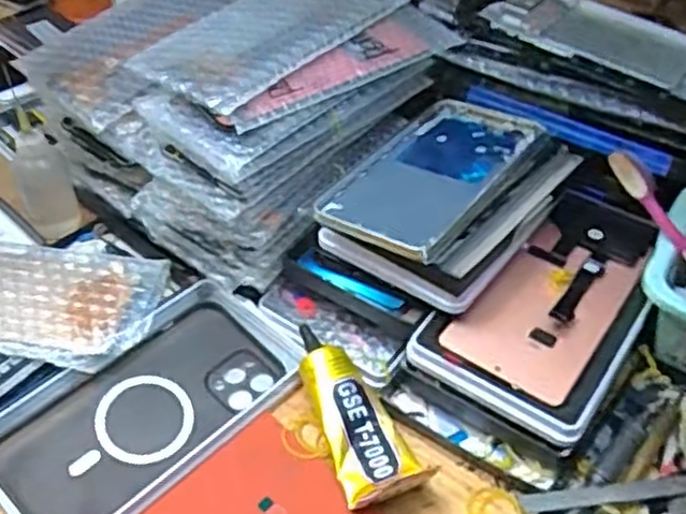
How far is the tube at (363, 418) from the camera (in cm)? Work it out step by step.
Endpoints: (300, 327), (420, 485)
Physical size: about 11.3 cm
Size in pixels = sqrt((420 - 300)^2 + (485 - 327)^2) = 198 px
Focal length: about 750 px
Distance = focal length * physical size / size in pixels = 750 * 11.3 / 198 = 42.8 cm
